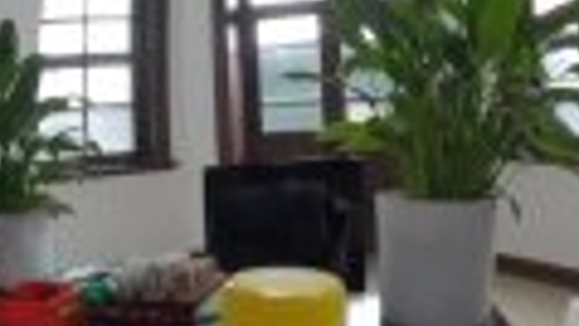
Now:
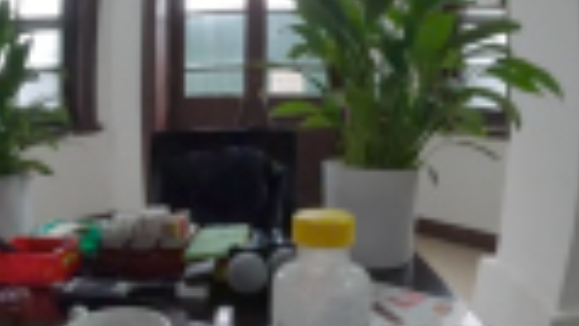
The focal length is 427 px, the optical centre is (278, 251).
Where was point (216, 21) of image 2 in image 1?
[290, 55]
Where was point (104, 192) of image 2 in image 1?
[181, 229]
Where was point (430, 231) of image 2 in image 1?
[515, 269]
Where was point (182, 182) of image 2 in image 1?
[233, 221]
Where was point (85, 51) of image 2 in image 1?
[156, 86]
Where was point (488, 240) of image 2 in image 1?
out of view
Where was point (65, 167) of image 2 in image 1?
[140, 205]
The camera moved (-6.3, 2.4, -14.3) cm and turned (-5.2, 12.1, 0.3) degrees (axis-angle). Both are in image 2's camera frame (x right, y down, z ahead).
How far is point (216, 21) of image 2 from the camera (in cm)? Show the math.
In image 1: (290, 55)
Lens distortion: too large to triangulate
Depth by eye ≈ 333.3 cm
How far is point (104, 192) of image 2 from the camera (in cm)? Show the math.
In image 1: (181, 229)
Lens distortion: too large to triangulate
Depth by eye ≈ 343.1 cm
